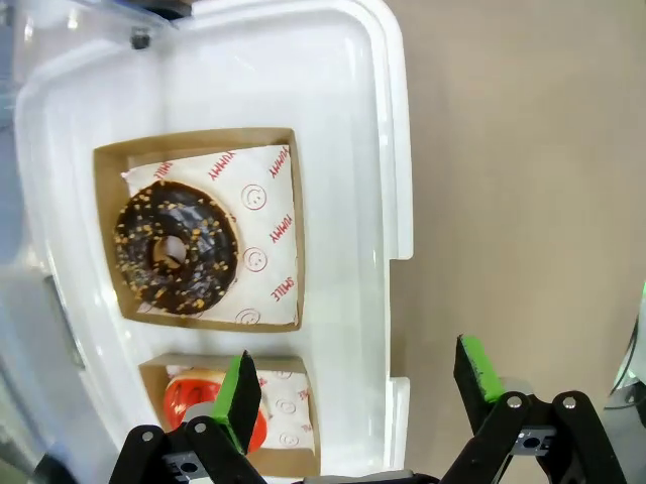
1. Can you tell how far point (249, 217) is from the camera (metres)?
approximately 0.248 m
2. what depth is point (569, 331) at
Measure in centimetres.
approximately 26.9 cm
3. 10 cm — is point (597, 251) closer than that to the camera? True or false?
false
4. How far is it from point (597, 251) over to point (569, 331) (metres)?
approximately 0.076 m
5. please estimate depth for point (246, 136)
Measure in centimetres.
approximately 22.6 cm
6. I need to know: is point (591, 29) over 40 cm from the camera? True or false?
false
